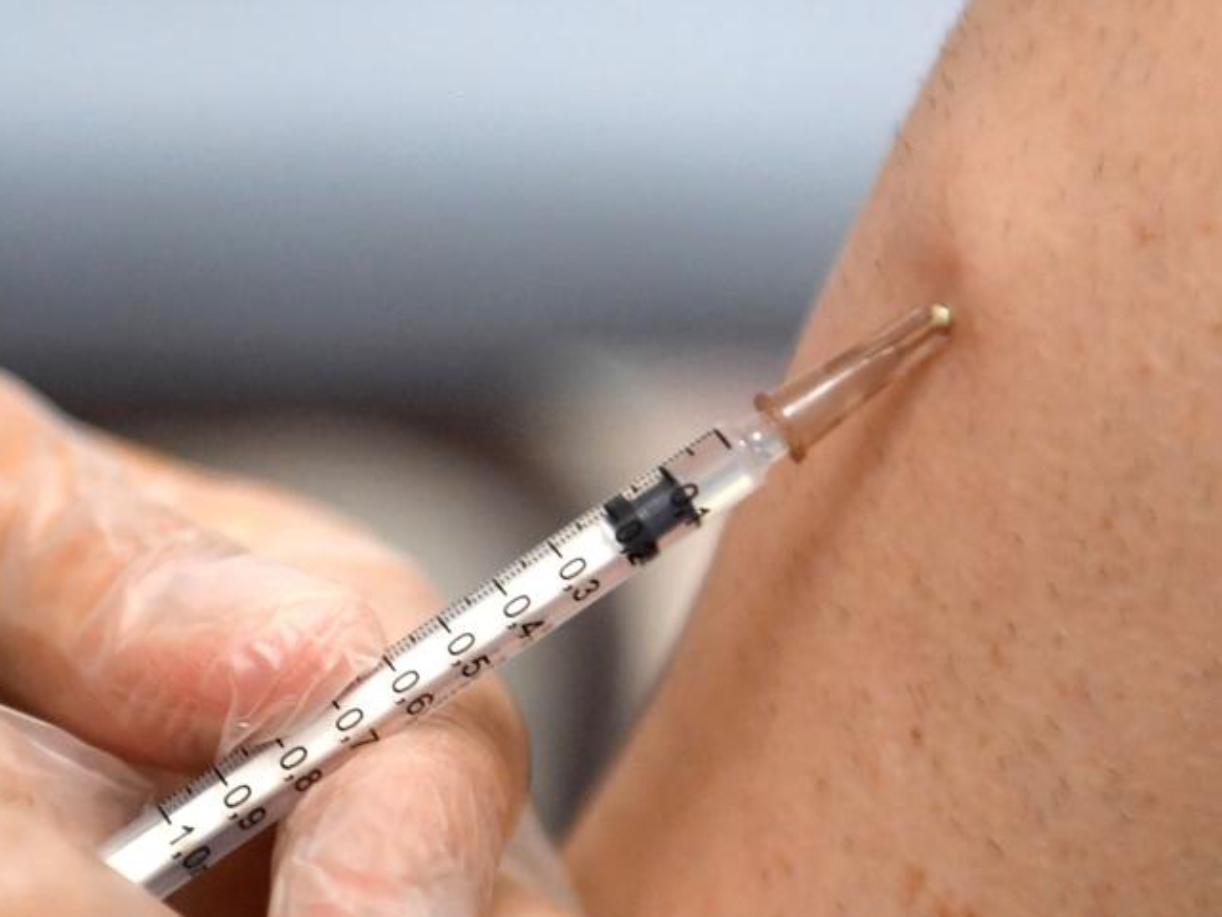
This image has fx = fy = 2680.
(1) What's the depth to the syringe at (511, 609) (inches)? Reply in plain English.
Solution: The distance between the lens and the syringe at (511, 609) is 9.1 inches.
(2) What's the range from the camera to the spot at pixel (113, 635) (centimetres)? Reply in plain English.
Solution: The estimated depth of the spot at pixel (113, 635) from the camera is 23.3 centimetres.
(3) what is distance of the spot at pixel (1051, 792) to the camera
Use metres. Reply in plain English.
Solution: The spot at pixel (1051, 792) lies at roughly 0.210 metres from the camera.
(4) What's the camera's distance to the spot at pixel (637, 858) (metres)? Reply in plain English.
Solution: Relative to the camera, the spot at pixel (637, 858) sits at a depth of 0.241 metres.
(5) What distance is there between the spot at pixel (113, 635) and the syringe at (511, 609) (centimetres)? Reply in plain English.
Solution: Between the spot at pixel (113, 635) and the syringe at (511, 609), the distance is 3.5 centimetres.
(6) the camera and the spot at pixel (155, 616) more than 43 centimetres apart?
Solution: No
